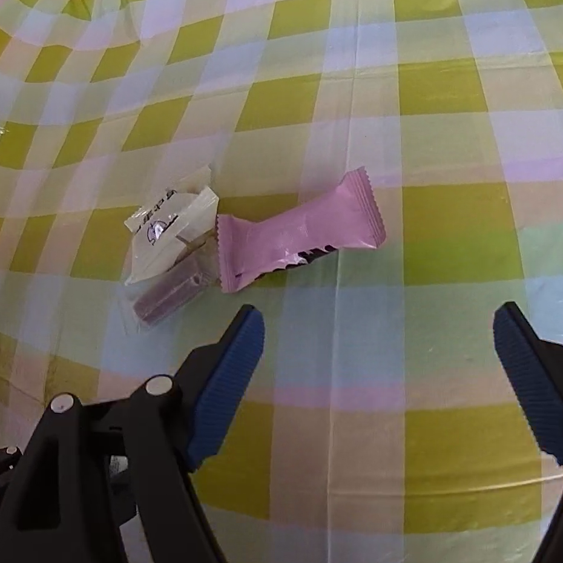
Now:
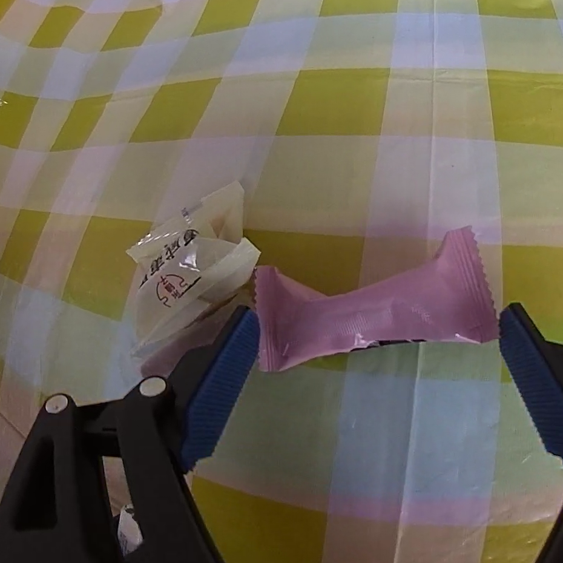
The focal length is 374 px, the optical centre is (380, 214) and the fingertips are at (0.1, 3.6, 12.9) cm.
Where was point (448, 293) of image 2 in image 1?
[349, 212]
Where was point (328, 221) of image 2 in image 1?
[272, 184]
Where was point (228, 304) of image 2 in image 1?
[200, 249]
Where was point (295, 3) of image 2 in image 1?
[248, 30]
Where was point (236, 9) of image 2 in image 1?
[201, 39]
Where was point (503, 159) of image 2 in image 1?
[407, 127]
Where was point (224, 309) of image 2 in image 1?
[196, 251]
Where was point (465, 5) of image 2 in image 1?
[384, 15]
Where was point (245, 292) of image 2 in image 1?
[212, 236]
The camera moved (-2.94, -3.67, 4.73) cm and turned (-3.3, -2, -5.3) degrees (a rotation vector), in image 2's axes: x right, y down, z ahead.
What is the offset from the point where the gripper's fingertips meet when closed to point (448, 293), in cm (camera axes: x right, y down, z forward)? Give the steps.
Same point in image 1: (349, 212)
Lens distortion: small
Without the rotation = (349, 212) rotated by (3.3, 2, 5.3) degrees = (363, 188)
Shift in y = 188 − 293 = -105 px
Pixels from centre = 188 − 214 = -26 px
Depth = (focal length × move down − pixels from centre × move ahead) / shift = (374 × (-3.67) − (-26) × 4.73) / (-105) = (-1372.58 − (-122.98)) / (-105) = -1249.6 / (-105) = 11.9 cm
Right of the camera = (x − centre x) × depth / focal length = (448 − 380) × 11.9 / 374 = 2.2 cm
Down from the camera = (y − centre y) × depth / focal length = (293 − 214) × 11.9 / 374 = 2.5 cm
From the fingertips = (right, down, depth) − fingertips = (2.2, 2.5, 11.9) − (0.1, 3.6, 12.9) = (2.1, -1.1, -1.0) cm
If I closed now, would that point be between the fingertips? maybe
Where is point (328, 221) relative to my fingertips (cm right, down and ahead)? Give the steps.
Same point in image 1: (272, 184)
Lens distortion: small
Without the rotation = (272, 184) rotated by (3.3, 2, 5.3) degrees = (289, 153)
Shift in y = 153 − 221 = -68 px
Pixels from centre = 153 − 214 = -61 px
Depth = (focal length × move down − pixels from centre × move ahead) / shift = (374 × (-3.67) − (-61) × 4.73) / (-68) = (-1372.58 − (-288.53)) / (-68) = -1084.05 / (-68) = 15.9 cm
Right of the camera = (x − centre x) × depth / focal length = (328 − 380) × 15.9 / 374 = -2.2 cm
Down from the camera = (y − centre y) × depth / focal length = (221 − 214) × 15.9 / 374 = 0.3 cm
From the fingertips = (right, down, depth) − fingertips = (-2.2, 0.3, 15.9) − (0.1, 3.6, 12.9) = (-2.3, -3.3, 3.0) cm
If I closed now, would that point be between the fingertips? no
